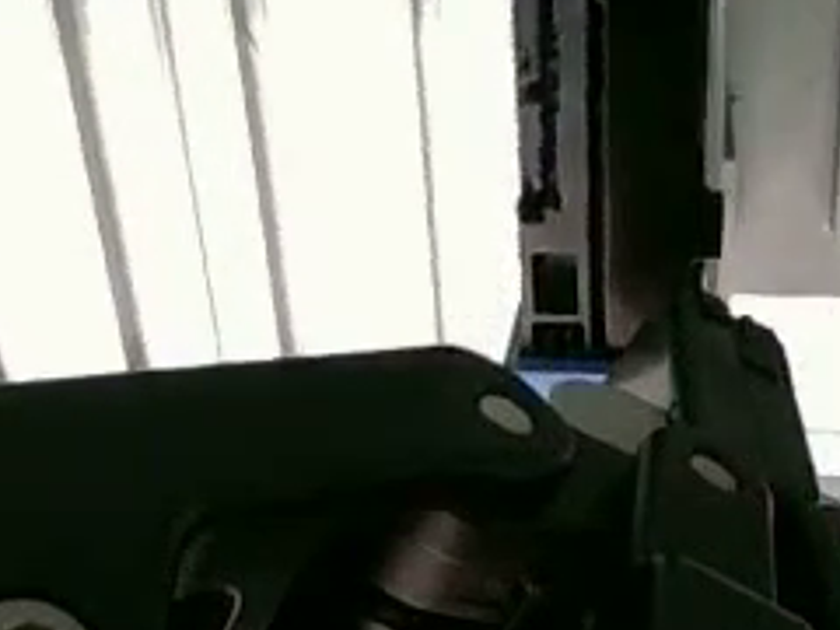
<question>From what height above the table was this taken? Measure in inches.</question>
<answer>around 12.1 inches</answer>
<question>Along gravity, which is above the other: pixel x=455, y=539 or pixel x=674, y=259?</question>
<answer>pixel x=455, y=539</answer>
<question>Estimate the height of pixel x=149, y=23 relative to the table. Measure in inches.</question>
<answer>around 0.0 inches</answer>
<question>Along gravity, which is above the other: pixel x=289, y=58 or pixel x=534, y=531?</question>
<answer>pixel x=534, y=531</answer>
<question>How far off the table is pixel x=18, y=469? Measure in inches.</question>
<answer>around 9.3 inches</answer>
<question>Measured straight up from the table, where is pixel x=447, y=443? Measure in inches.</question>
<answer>around 8.5 inches</answer>
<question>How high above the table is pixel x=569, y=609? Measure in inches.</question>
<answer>around 8.7 inches</answer>
